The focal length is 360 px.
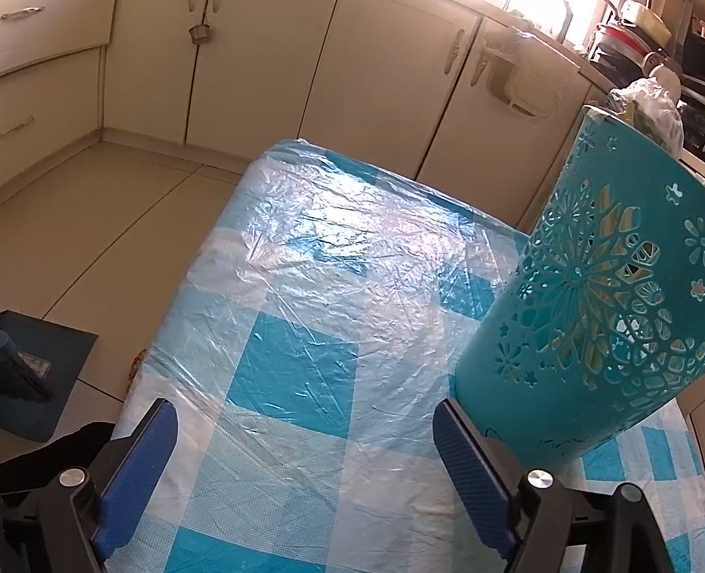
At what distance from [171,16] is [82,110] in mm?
435

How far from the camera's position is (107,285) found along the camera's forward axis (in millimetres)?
642

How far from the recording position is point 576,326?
12.1 cm

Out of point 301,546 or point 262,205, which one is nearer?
point 301,546

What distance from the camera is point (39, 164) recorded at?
0.764 metres

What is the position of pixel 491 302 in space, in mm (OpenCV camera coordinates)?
(109, 11, 268)

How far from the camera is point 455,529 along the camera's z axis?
0.129 metres

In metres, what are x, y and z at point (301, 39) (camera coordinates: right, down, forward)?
(-0.114, -0.670, 0.812)

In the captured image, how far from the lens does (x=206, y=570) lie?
0.086m

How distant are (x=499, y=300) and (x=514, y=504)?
0.402 feet

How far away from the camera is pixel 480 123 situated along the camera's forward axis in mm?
894

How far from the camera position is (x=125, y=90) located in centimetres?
90.2

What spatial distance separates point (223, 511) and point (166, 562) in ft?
0.097

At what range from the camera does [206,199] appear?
0.969 metres

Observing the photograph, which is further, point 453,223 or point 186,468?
point 453,223

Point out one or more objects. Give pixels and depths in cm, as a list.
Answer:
- blue-and-white checked tablecloth [294,394]: 15.4 cm

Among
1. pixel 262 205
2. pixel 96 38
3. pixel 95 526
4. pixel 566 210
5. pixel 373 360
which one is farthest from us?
pixel 96 38
